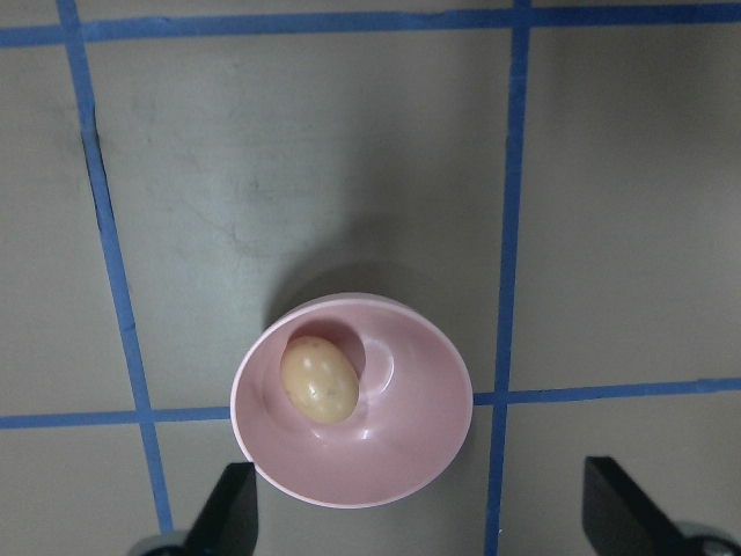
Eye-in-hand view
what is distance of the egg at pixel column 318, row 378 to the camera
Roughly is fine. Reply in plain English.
Along the camera's viewing axis, the egg at pixel column 318, row 378 is 32 cm out.
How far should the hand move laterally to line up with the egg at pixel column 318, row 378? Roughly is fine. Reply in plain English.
Lining my fingers up with the egg at pixel column 318, row 378 takes a sideways move of 5 cm to the left.
